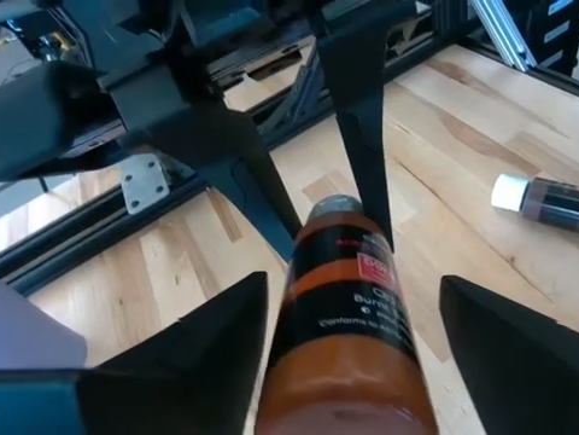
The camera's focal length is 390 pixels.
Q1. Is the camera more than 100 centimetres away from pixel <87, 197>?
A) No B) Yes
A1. A

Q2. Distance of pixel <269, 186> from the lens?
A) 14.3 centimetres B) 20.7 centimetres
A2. A

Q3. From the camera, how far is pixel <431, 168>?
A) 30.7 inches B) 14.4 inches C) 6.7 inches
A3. B

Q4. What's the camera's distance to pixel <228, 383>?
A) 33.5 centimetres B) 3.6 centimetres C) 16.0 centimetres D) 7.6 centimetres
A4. D

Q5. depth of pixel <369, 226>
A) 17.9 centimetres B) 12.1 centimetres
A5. B

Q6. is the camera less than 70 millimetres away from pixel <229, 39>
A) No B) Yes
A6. A

